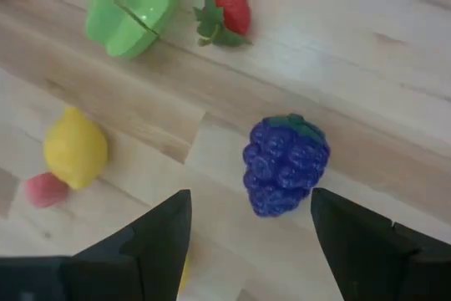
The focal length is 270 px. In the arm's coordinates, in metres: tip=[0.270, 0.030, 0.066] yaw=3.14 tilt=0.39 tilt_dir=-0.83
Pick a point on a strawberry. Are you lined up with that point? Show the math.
Strawberry: pixel (227, 17)
Spot straight below the gripper: (266, 180)
Offset right in the picture ≈ -0.026 m
Offset up in the picture ≈ 0.095 m
Picture right, in the arm's axes = (cos(yaw), sin(yaw)) = (cos(3.14), sin(3.14)) = (-1.000, 0.002)
Picture up, in the arm's axes = (-sin(yaw), cos(yaw)) = (-0.002, -1.000)
Move = offset right * picture right + offset up * picture up = -0.026 * (-1.000, 0.002) + 0.095 * (-0.002, -1.000) = (0.026, -0.095) m
New position = tip + move = (0.270, 0.030) + (0.026, -0.095) = (0.296, -0.065) m
Distance to move = sqrt(0.026^2 + (-0.095)^2) = 0.098 m
Lined up (within 0.02 m)? 0.098 >= 0.02, so no
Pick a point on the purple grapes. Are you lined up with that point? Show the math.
Purple grapes: pixel (286, 164)
Spot straight below the gripper: (266, 180)
Offset right in the picture ≈ 0.010 m
Offset up in the picture ≈ 0.009 m
Picture right, in the arm's axes = (cos(yaw), sin(yaw)) = (cos(3.14), sin(3.14)) = (-1.000, 0.002)
Picture up, in the arm's axes = (-sin(yaw), cos(yaw)) = (-0.002, -1.000)
Move = offset right * picture right + offset up * picture up = 0.010 * (-1.000, 0.002) + 0.009 * (-0.002, -1.000) = (-0.010, -0.009) m
New position = tip + move = (0.270, 0.030) + (-0.010, -0.009) = (0.260, 0.021) m
Distance to move = sqrt((-0.010)^2 + (-0.009)^2) = 0.013 m
Lined up (within 0.02 m)? 0.013 < 0.02, so yes
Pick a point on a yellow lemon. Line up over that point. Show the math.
Yellow lemon: pixel (75, 150)
Spot straight below the gripper: (266, 180)
Offset right in the picture ≈ -0.136 m
Offset up in the picture ≈ 0.013 m
Picture right, in the arm's axes = (cos(yaw), sin(yaw)) = (cos(3.14), sin(3.14)) = (-1.000, 0.002)
Picture up, in the arm's axes = (-sin(yaw), cos(yaw)) = (-0.002, -1.000)
Move = offset right * picture right + offset up * picture up = -0.136 * (-1.000, 0.002) + 0.013 * (-0.002, -1.000) = (0.136, -0.013) m
New position = tip + move = (0.270, 0.030) + (0.136, -0.013) = (0.406, 0.017) m
Distance to move = sqrt(0.136^2 + (-0.013)^2) = 0.137 m
Lined up already (within 0.02 m)? 0.137 >= 0.02, so no
